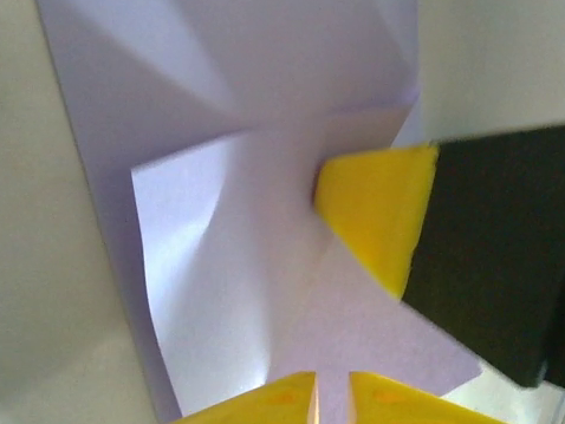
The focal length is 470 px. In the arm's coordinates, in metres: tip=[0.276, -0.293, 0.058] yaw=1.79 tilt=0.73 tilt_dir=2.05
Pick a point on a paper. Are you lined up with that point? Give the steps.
Paper: pixel (241, 235)
Where the gripper would land, going straight down: (232, 323)
Error right in the image ≈ 0.004 m
Error up in the image ≈ 0.024 m
Image right, in the arm's axes = (cos(yaw), sin(yaw)) = (cos(1.79), sin(1.79)) = (-0.217, 0.976)
Image up, in the arm's axes = (-sin(yaw), cos(yaw)) = (-0.976, -0.217)
Move = error right * image right + error up * image up = 0.004 * (-0.217, 0.976) + 0.024 * (-0.976, -0.217) = (-0.024, -0.001) m
New position = tip + move = (0.276, -0.293) + (-0.024, -0.001) = (0.252, -0.294) m
Length of the move = sqrt((-0.024)^2 + (-0.001)^2) = 0.024 m
Lined up (within 0.02 m)? 0.024 >= 0.02, so no
